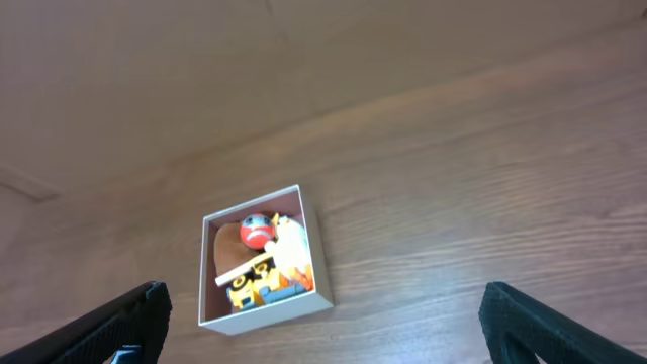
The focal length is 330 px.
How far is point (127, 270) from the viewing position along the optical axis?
72.6cm

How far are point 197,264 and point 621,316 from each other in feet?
2.225

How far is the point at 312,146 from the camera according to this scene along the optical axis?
29.23 inches

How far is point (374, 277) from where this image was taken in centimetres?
53.3

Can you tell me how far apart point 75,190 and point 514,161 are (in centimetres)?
113.7

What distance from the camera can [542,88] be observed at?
0.620 m

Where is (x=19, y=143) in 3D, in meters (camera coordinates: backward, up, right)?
(-0.798, 0.092, -0.739)

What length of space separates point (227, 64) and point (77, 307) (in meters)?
0.627

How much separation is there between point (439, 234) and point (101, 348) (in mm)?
527

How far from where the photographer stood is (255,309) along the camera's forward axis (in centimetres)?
47.5

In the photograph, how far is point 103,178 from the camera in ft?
3.049

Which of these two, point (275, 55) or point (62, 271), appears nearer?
point (275, 55)

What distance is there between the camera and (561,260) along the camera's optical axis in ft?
1.494

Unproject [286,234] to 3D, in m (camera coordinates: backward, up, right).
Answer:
(-0.554, -0.090, -0.057)

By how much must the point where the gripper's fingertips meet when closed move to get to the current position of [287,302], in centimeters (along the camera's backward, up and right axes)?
(-37.8, -14.2, -4.7)

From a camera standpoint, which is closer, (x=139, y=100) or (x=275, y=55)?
(x=275, y=55)

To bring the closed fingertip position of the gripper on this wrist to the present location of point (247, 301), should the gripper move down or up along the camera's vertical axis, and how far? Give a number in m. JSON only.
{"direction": "down", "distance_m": 0.156}

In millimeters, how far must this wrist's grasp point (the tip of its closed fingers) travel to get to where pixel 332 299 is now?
463

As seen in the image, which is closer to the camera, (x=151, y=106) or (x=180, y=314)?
(x=180, y=314)

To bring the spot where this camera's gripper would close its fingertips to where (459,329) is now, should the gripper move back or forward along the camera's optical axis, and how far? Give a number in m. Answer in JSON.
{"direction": "forward", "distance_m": 0.358}

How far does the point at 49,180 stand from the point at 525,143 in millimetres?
1181

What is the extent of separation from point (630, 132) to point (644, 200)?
12.4 cm

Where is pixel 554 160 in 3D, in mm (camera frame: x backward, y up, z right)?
(-536, 34, 386)

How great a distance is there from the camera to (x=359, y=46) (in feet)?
2.113

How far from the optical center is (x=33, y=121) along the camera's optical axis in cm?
74.8

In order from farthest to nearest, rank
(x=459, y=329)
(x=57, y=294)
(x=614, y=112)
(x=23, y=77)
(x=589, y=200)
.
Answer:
(x=57, y=294) → (x=23, y=77) → (x=614, y=112) → (x=589, y=200) → (x=459, y=329)

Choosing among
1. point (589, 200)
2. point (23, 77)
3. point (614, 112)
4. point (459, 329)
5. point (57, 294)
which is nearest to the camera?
point (459, 329)
